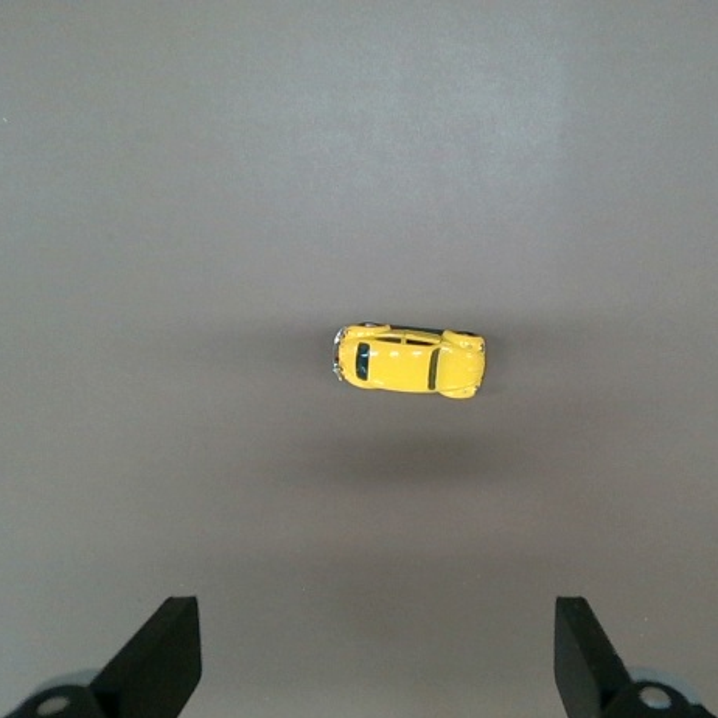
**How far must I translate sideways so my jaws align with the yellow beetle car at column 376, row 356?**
1.9 cm to the left

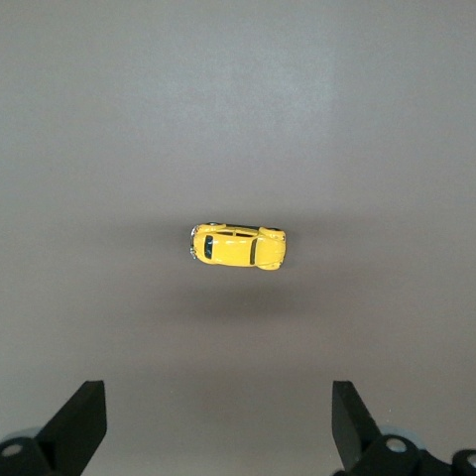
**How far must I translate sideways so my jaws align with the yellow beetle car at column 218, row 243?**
1.9 cm to the left

